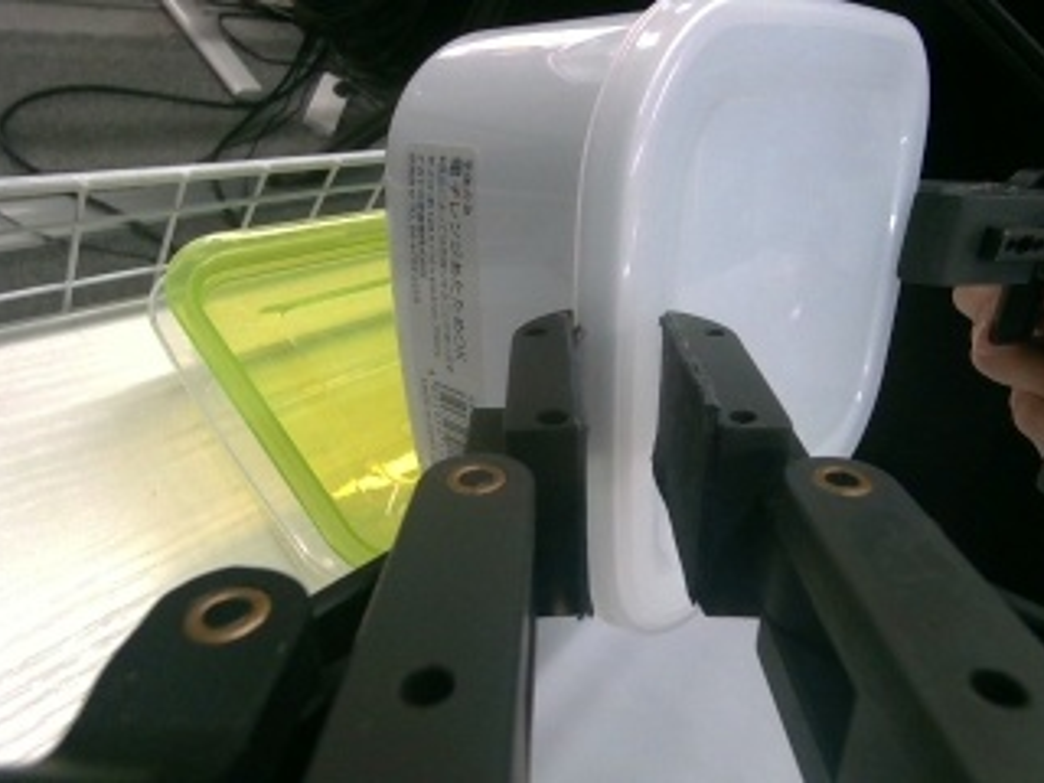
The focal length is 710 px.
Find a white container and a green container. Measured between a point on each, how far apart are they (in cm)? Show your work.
White container: pixel (654, 161), depth: about 10.7 cm
Green container: pixel (275, 295), depth: about 20.5 cm
Offset in the image plane: about 9.8 cm
Depth offset = 20.5 - 10.7 = 9.8 cm
Straight-line distance = sqrt(offset in the image plane^2 + depth offset^2) = sqrt(9.8^2 + 9.8^2) = 13.9 cm
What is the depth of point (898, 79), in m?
0.172
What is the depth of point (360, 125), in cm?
155.5
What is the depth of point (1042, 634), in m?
0.061
